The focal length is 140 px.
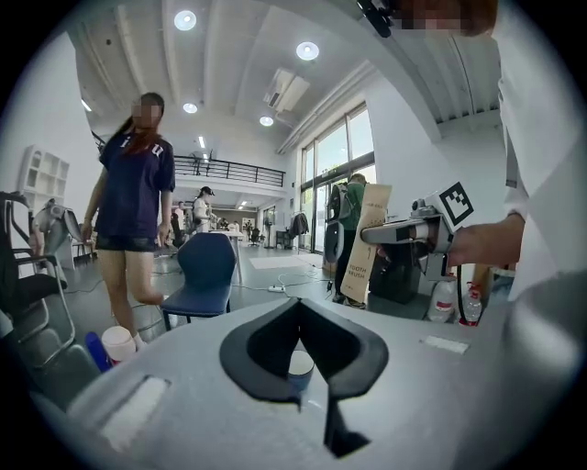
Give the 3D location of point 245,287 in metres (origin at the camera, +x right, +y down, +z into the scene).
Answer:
(-0.714, 0.825, 1.838)

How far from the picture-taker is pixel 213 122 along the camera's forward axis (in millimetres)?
4286

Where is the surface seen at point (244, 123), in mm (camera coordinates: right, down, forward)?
(-2157, -4574, 4822)

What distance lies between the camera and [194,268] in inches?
34.85

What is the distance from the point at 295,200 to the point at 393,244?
530.5 cm

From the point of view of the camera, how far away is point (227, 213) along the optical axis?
249.20 inches

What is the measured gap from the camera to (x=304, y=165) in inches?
215.04

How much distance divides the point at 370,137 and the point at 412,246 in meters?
3.846

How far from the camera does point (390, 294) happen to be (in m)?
1.499

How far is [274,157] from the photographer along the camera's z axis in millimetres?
5730

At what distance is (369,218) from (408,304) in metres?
1.932

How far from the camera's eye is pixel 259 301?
4.941 ft

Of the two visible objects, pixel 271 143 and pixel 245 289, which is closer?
pixel 245 289

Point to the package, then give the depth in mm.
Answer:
(359,267), 226 mm

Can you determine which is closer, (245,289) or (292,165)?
(245,289)

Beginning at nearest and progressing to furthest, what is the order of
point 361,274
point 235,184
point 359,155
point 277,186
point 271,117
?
point 361,274, point 359,155, point 271,117, point 235,184, point 277,186

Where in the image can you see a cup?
(301, 365)

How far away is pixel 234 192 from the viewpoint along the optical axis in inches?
211.10

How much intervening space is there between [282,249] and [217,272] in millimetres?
4456
